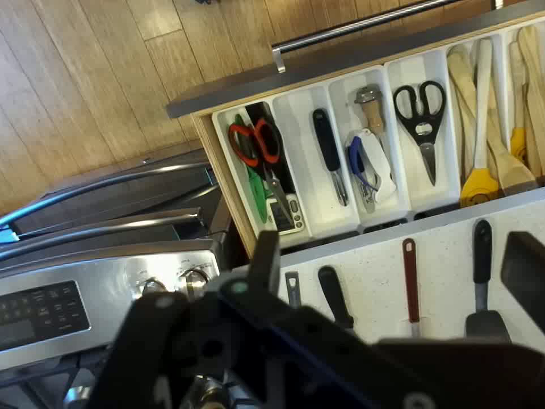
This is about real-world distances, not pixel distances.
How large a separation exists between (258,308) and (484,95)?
663 millimetres

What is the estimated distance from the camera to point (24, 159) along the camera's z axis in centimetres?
166.8

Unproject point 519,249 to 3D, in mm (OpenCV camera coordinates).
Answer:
(88, 16, 140)

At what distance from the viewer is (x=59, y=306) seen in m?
0.741

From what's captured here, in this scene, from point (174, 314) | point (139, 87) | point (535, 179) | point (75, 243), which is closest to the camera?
point (174, 314)

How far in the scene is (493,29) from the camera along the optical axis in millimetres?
565

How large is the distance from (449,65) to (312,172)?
0.285 meters

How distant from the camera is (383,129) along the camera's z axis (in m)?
0.686

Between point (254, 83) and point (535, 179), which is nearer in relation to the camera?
point (254, 83)

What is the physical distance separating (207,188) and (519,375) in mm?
1123

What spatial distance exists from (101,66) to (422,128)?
3.952ft

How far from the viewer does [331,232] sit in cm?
78.4

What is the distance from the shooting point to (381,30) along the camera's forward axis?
61.7 cm

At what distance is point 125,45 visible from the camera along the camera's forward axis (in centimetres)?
144.8

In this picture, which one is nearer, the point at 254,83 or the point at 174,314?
the point at 174,314

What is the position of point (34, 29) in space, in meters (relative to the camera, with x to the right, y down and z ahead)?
(-0.774, -0.573, 1.447)

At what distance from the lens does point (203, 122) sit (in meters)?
0.657

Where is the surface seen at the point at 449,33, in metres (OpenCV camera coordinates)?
(0.247, -0.240, 0.564)

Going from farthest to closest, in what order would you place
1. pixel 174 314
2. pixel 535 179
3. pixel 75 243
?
pixel 75 243 → pixel 535 179 → pixel 174 314

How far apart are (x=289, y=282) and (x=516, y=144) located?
44.8 cm

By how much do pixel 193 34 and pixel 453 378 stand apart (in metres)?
1.481

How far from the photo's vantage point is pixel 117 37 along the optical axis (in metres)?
1.437

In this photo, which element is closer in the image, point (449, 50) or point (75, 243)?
point (449, 50)
